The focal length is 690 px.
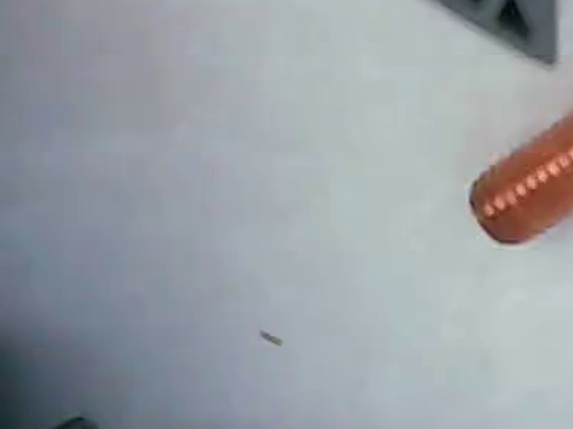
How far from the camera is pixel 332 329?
0.566 feet

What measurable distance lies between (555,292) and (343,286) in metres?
0.056

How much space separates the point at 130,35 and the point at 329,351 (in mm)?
101

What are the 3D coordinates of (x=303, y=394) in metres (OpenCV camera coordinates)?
(0.004, 0.043, 0.168)

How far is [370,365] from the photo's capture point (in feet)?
0.557

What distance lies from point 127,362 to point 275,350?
35 mm

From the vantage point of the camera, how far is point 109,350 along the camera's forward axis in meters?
0.172

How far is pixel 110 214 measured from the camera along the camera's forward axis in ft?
0.592

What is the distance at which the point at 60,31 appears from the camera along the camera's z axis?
195mm

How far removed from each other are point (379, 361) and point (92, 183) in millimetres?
85

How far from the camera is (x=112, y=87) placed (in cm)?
19.1

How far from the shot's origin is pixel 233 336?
17.2 centimetres

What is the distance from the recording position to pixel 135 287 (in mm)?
175

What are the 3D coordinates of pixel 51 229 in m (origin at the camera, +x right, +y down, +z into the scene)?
(-0.058, 0.004, 0.179)

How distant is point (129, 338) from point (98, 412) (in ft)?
0.060

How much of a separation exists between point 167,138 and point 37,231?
39 mm

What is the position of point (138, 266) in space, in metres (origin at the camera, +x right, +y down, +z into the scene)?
(-0.036, 0.013, 0.176)

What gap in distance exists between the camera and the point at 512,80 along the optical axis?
19.1cm
